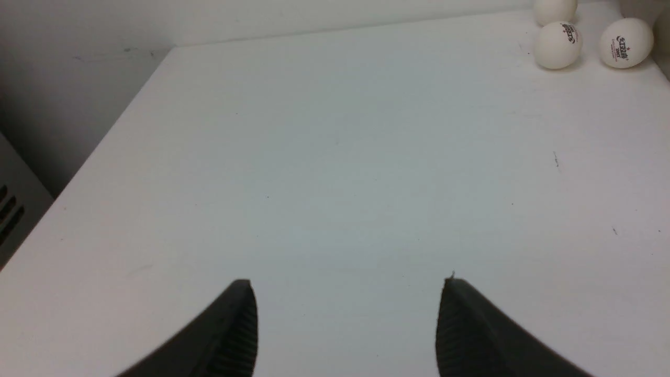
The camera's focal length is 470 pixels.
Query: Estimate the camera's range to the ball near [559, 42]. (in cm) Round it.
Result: The camera is 40 cm from the ball near [559, 42].
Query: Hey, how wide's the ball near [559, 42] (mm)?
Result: Somewhere near 38 mm.
